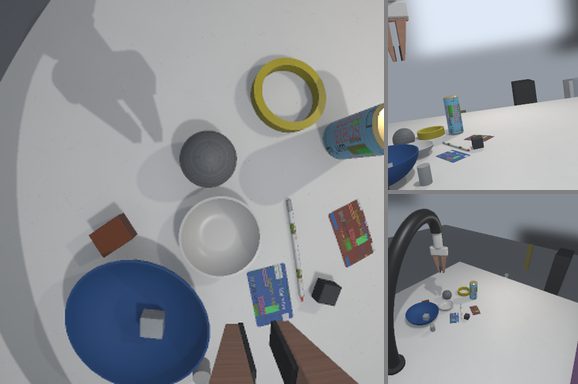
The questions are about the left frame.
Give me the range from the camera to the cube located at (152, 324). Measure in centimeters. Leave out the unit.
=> 37.1
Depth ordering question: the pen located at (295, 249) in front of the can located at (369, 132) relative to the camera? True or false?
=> False
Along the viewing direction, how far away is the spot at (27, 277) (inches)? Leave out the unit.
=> 15.9
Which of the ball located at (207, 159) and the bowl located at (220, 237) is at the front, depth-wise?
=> ball
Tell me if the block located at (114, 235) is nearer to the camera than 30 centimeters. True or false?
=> False
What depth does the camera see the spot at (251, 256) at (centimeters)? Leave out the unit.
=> 37.6
